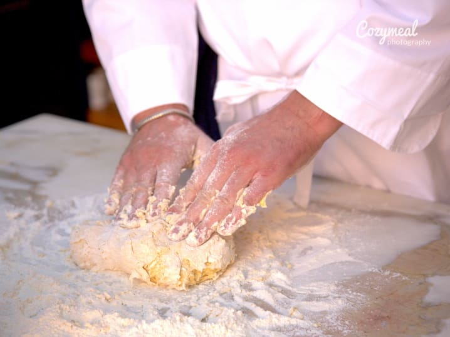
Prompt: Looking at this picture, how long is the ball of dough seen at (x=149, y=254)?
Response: Somewhere around 17.1 centimeters.

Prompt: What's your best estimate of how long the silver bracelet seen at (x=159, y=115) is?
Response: Estimated 7.2 centimeters.

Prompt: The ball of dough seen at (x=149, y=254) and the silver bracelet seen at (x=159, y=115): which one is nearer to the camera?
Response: The ball of dough is closer to the camera.

